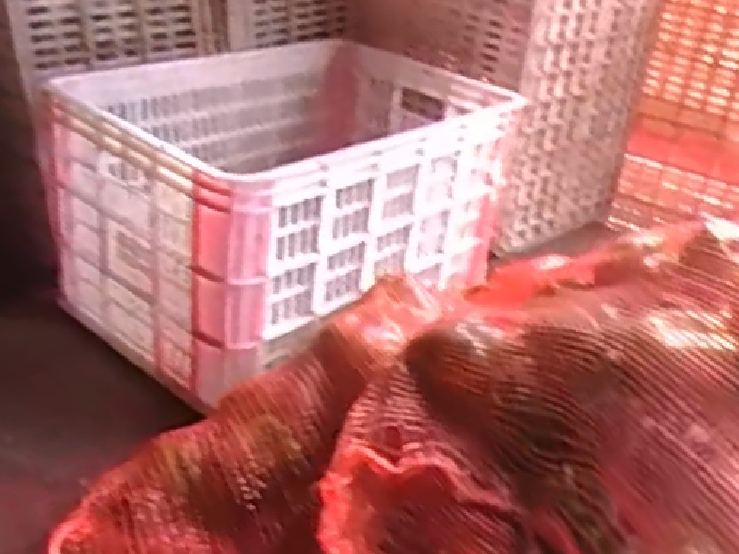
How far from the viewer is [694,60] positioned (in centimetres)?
142.5

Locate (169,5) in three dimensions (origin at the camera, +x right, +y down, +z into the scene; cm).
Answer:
(-25.7, -34.9, 110.6)

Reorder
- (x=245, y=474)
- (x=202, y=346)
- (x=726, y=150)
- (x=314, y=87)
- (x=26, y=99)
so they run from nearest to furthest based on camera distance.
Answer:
1. (x=245, y=474)
2. (x=202, y=346)
3. (x=26, y=99)
4. (x=314, y=87)
5. (x=726, y=150)

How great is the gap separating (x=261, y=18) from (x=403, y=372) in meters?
0.642

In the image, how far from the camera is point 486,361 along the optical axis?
74.5 centimetres

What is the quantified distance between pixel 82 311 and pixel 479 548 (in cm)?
61.5

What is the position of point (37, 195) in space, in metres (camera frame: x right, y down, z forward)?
(-0.426, -0.104, 1.105)

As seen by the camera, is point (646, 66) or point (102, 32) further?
point (646, 66)

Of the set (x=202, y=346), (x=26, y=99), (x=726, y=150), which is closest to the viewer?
(x=202, y=346)

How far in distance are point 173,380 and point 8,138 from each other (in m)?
0.388

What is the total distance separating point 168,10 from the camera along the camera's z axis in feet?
3.646

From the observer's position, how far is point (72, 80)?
1.032 m

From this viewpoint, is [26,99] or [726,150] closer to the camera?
[26,99]

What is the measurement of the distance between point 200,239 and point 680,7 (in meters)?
0.991

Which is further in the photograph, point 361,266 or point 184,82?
point 184,82

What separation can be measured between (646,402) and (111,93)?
2.364ft

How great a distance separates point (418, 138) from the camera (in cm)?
97.1

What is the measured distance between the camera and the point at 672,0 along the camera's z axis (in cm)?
142.3

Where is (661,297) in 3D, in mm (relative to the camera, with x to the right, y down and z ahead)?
(244, 17, 720)

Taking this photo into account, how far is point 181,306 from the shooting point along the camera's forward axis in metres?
0.918

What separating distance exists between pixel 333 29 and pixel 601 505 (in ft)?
2.879

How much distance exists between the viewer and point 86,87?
40.56 inches

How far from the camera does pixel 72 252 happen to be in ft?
3.343
